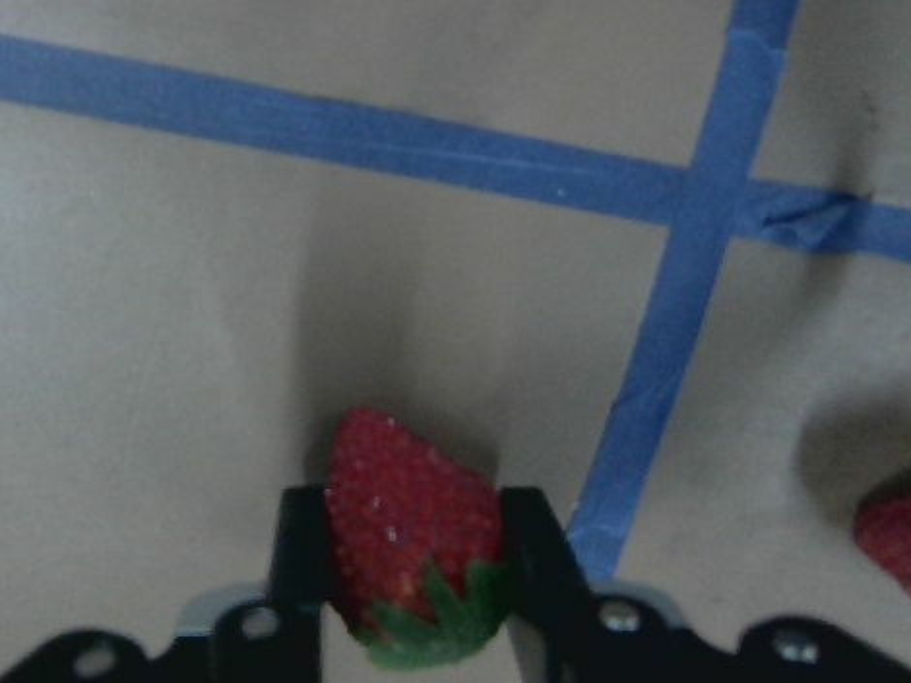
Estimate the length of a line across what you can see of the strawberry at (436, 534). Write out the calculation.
Real size ≈ 2.6 cm
Opposite edges: (333, 542), (501, 529)
Size in pixels = √((501 - 333)² + (542 - 529)²) = 169 px
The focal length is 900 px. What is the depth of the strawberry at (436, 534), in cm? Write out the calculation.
Depth = focal length × real size / size in pixels = 900 × 2.6 / 169 = 13.8 cm
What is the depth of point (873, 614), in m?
0.168
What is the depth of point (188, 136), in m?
0.140
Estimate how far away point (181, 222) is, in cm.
14.4
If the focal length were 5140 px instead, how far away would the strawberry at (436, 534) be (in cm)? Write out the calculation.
Depth = focal length × real size / size in pixels = 5140 × 2.6 / 169 = 79.1 cm
